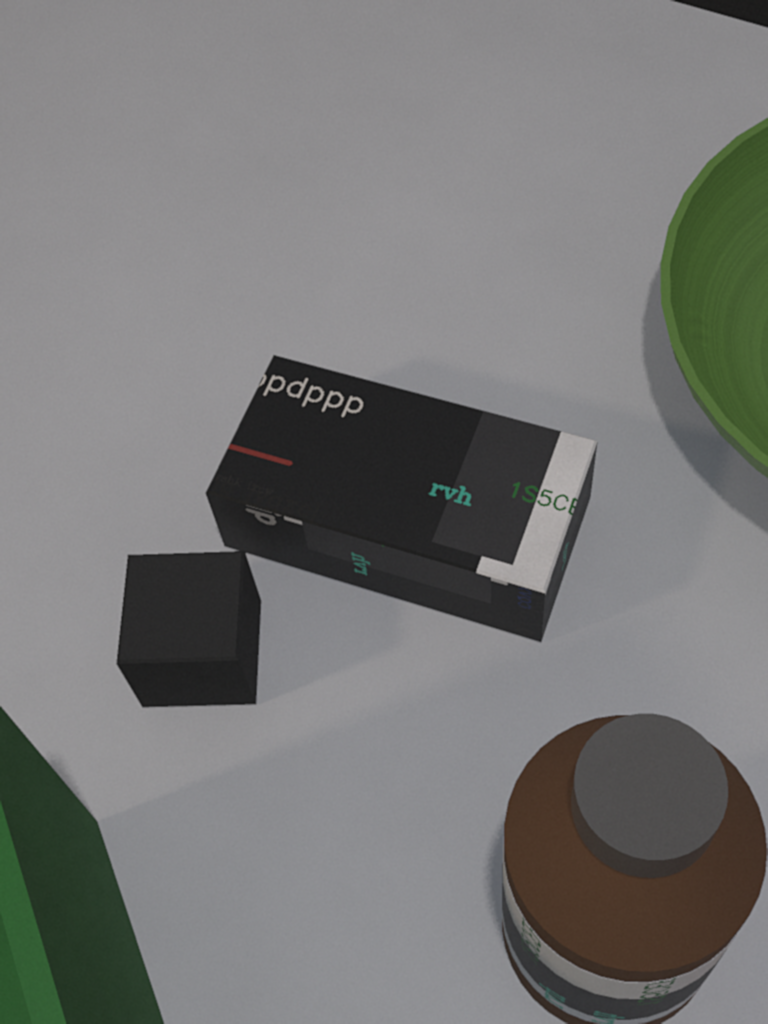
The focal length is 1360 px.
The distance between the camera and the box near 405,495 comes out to 40.2 centimetres.
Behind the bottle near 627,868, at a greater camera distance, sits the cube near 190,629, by 11.5 centimetres.
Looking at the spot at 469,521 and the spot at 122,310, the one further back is the spot at 122,310.
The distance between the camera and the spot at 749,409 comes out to 43.5 centimetres.
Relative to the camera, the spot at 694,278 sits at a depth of 44.6 centimetres.
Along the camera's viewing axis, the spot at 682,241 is 44.0 centimetres out.
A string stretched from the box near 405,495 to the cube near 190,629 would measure 7.4 centimetres.
